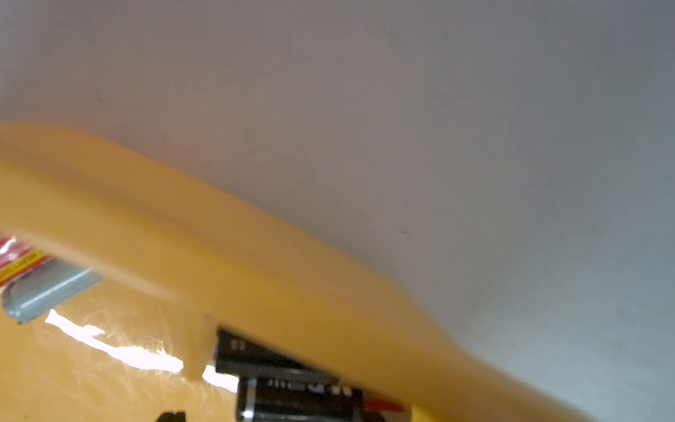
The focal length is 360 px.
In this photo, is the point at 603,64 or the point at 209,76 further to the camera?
the point at 603,64

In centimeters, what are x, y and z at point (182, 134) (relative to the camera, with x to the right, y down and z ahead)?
(-3.8, -1.8, 8.4)

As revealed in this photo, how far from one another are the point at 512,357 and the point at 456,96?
76 millimetres

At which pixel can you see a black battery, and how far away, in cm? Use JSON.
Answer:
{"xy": [294, 403], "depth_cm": 9.1}

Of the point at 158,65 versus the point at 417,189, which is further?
the point at 417,189

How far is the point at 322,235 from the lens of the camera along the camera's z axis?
0.324 ft

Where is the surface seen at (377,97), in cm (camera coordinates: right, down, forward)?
(0.9, -2.5, 9.3)

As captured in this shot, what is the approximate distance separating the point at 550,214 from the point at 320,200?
63 mm

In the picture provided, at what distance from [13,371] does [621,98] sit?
0.573 ft

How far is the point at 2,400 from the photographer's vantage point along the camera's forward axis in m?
0.087

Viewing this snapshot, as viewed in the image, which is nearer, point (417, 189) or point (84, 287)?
point (84, 287)

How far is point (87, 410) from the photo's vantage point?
9.4cm

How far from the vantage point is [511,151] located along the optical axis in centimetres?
10.4

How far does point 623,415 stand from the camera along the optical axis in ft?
0.457

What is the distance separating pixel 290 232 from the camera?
0.096m

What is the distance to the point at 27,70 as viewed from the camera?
7.2cm

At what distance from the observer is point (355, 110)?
92 millimetres

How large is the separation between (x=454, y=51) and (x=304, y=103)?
0.120 feet
